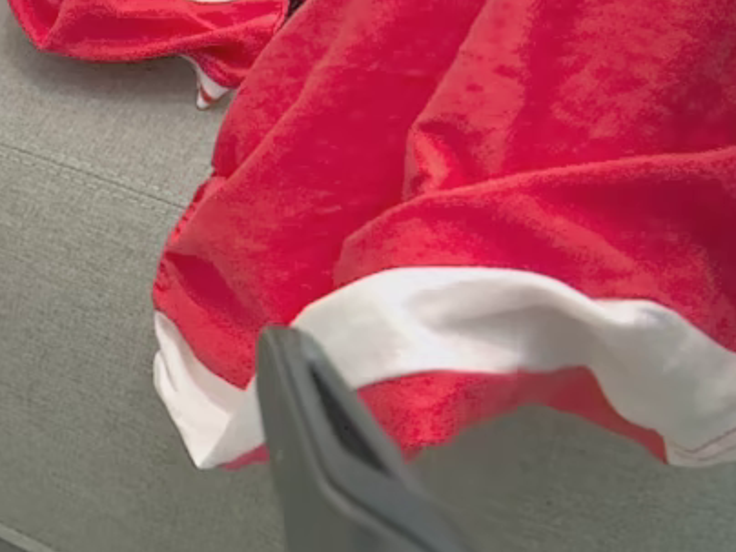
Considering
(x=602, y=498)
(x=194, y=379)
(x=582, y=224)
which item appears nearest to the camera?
(x=582, y=224)

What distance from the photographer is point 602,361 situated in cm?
22.4

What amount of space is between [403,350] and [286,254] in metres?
0.08

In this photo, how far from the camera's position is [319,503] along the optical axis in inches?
3.85

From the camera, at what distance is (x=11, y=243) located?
38.9 centimetres

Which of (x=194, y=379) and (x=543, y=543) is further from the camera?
(x=543, y=543)

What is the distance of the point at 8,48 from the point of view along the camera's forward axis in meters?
0.43

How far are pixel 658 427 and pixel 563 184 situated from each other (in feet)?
0.23

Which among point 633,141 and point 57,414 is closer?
point 633,141

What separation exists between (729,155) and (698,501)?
19.8 cm

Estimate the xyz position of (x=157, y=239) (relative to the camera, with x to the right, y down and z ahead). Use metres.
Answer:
(-0.089, -0.018, 0.385)

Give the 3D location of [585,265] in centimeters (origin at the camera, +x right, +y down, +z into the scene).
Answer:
(4.4, -0.2, 21.7)

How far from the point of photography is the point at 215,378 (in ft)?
0.95

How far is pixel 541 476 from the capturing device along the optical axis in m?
0.38

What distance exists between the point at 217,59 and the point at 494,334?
0.25 m

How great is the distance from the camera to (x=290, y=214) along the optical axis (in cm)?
26.9

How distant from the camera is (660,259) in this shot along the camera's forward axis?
22.8 cm

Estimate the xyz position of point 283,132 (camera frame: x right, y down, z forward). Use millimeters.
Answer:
(-24, -41, 263)

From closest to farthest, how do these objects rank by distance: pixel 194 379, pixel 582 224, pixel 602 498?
pixel 582 224, pixel 194 379, pixel 602 498

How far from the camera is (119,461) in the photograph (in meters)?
0.41

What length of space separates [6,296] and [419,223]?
250 mm

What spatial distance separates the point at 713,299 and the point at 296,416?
15.5 cm
